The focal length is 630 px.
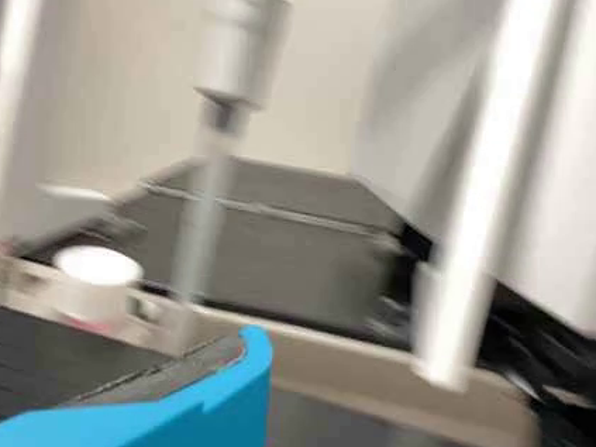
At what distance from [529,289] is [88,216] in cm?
31.1

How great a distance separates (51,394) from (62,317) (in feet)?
0.23

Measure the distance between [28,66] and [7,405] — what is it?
0.20 m

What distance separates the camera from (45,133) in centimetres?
39.6

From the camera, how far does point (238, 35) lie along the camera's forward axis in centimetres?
31.1

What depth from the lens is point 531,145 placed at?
324 mm

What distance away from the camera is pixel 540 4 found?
12.07 inches

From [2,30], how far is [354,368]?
0.906 feet

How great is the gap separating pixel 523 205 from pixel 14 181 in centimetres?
28.8

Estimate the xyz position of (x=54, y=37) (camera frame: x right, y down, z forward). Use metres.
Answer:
(-0.147, -0.112, 0.383)

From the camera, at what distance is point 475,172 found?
1.050 feet

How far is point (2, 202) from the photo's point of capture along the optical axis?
0.37 m

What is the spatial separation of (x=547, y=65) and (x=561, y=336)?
0.435ft

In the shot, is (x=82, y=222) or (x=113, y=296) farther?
(x=82, y=222)

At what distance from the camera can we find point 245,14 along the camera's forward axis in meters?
0.31

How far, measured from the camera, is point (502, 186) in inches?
12.33

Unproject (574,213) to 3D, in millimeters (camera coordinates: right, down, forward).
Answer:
(126, -4, 301)

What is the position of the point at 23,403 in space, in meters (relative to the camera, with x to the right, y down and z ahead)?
(-0.113, 0.074, 0.252)

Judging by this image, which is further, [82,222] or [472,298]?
[82,222]

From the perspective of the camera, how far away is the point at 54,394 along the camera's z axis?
0.26m
